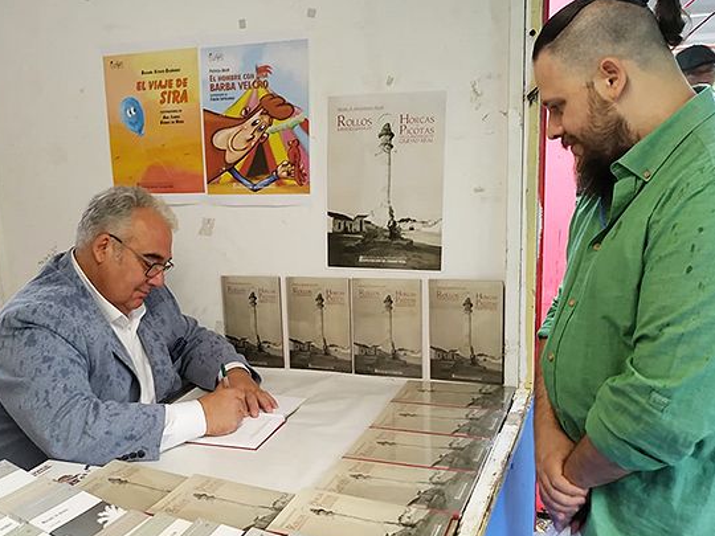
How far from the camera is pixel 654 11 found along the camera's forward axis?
3.19 ft

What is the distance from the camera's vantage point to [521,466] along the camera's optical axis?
4.71 ft

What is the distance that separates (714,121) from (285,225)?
1.07 m

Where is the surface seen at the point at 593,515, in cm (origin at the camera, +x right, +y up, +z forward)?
(38, -40, 99)

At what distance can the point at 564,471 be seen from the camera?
3.37 feet

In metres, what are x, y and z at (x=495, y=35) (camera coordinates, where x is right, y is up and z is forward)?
(0.33, 0.56, 1.44)

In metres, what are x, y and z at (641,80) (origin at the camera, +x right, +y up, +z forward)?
(0.44, 0.29, 0.93)

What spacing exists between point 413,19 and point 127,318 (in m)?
1.03

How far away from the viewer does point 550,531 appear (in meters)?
1.89

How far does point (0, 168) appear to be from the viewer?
1.94m

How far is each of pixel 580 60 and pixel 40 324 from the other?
3.77ft

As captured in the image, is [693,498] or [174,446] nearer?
[693,498]

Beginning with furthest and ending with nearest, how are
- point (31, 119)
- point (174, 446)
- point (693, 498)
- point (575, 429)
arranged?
point (31, 119) → point (174, 446) → point (575, 429) → point (693, 498)

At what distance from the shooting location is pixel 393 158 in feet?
5.06

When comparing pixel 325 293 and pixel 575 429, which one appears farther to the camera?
pixel 325 293

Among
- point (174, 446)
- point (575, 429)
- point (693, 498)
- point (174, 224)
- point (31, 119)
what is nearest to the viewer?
point (693, 498)

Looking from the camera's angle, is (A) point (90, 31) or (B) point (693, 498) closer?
(B) point (693, 498)

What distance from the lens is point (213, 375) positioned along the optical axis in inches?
63.0

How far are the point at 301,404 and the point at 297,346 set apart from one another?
24 centimetres

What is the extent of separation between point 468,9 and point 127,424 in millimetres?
1199

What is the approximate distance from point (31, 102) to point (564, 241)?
185 centimetres

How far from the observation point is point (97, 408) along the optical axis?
4.01 ft

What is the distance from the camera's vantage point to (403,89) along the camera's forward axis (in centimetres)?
151
